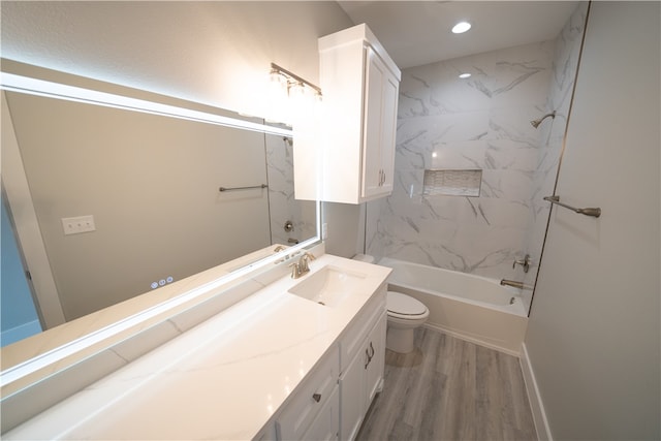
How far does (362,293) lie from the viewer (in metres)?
1.14

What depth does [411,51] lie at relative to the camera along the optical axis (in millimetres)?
2119

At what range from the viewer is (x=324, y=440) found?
2.93ft

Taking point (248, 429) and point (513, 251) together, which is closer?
point (248, 429)

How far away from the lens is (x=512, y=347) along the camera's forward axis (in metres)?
1.91

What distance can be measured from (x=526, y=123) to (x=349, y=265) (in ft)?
7.05

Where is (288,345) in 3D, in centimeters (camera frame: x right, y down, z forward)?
(-14, 43, 79)

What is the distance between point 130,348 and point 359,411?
111cm

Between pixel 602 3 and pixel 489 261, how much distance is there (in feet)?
6.66

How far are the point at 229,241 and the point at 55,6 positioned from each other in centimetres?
82

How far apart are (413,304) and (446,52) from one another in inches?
91.2

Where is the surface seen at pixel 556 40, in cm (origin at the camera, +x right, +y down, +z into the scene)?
(187, -149, 191)

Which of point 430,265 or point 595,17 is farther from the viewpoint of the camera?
point 430,265

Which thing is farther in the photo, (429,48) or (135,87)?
(429,48)

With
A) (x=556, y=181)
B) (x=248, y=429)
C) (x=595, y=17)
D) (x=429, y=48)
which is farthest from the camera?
(x=429, y=48)

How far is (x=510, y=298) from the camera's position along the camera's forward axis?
2.20 metres

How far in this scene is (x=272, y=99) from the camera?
1.19 metres

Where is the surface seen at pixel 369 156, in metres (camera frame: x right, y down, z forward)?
(0.25, -0.41, 1.47)

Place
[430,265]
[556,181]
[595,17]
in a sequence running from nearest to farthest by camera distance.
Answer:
[595,17] < [556,181] < [430,265]

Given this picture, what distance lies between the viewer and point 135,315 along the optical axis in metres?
0.74

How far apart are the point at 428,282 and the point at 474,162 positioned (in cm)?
140

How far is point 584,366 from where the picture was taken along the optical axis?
3.18ft

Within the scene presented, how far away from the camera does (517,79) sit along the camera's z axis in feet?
6.89
